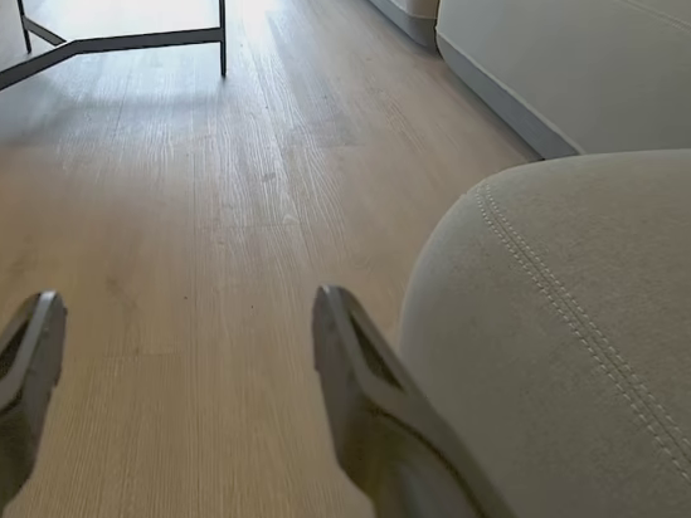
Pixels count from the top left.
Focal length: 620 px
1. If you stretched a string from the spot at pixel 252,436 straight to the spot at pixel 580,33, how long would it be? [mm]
roughly 789 millimetres
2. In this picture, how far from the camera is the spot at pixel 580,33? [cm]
roughly 104.2 centimetres
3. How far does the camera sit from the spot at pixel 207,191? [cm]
roughly 111.9 centimetres
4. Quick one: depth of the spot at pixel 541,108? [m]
roughly 1.154 metres
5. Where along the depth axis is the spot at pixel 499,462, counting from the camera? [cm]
roughly 40.4 centimetres
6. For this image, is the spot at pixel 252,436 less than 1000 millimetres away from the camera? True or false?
true
